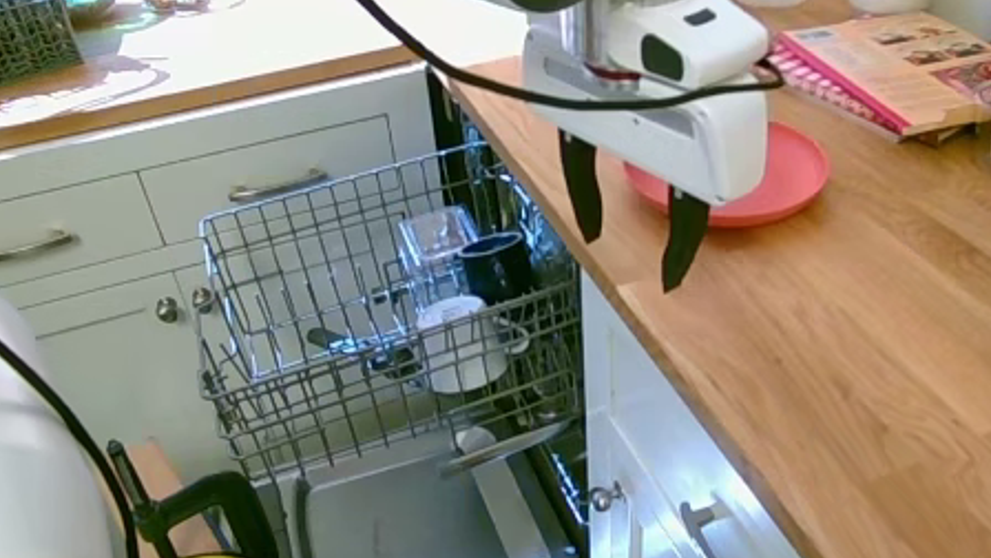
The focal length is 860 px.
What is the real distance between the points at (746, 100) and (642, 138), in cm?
7.9
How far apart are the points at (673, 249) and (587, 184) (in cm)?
9.1
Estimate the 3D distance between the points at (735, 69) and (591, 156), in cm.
16.4
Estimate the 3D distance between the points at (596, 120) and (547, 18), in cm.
8.3
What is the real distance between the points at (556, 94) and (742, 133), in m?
0.16
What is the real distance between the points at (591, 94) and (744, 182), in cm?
12.5
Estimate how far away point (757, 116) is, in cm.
50.6
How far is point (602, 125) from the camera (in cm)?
58.3
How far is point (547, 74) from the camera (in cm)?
61.2
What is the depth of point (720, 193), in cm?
51.8
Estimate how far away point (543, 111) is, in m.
0.63
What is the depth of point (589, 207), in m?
0.65
